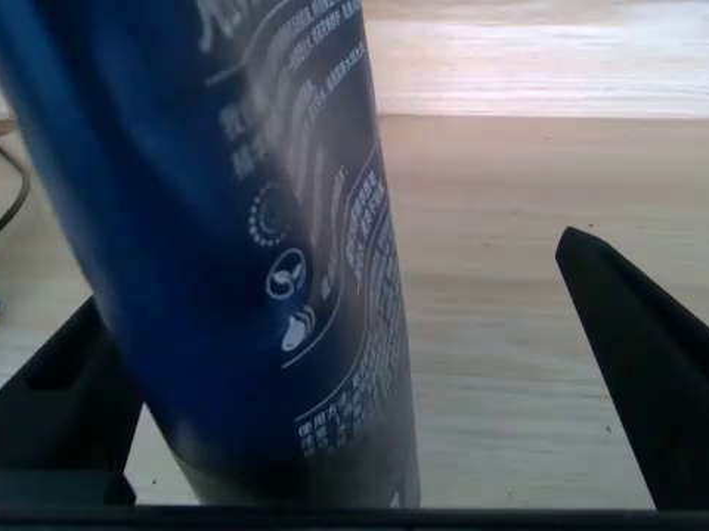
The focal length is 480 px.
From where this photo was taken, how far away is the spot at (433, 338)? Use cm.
22.3 centimeters
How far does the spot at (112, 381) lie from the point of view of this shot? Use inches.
3.1 inches
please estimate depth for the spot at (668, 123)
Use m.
0.368 meters
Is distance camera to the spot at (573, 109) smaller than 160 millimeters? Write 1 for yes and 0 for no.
0
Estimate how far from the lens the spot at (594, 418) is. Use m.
0.190 meters
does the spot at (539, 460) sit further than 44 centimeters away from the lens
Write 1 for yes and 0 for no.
0
